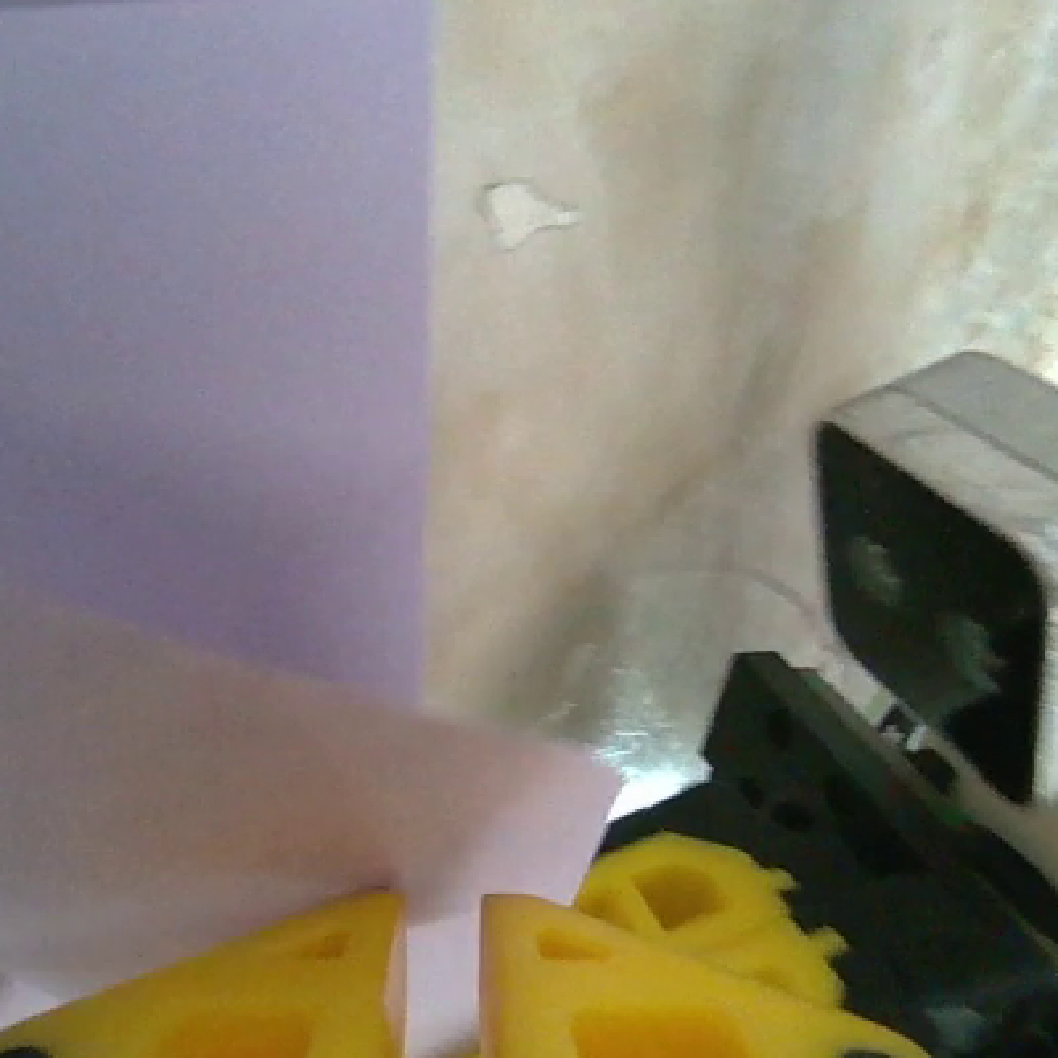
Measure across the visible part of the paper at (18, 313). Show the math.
Physical span ≈ 3.9 cm
Opposite edges: (18, 1), (18, 580)
Span in pixels = 580 − 1 = 579 px
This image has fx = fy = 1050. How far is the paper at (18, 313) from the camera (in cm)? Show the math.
Depth = focal length × physical span / span in pixels = 1050 × 3.9 / 579 = 7.1 cm
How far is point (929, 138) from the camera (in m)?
0.192
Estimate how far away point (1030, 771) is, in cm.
12.2
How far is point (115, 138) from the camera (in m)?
0.071
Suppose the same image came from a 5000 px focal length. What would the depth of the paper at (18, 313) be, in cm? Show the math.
Depth = focal length × physical span / span in pixels = 5000 × 3.9 / 579 = 33.7 cm
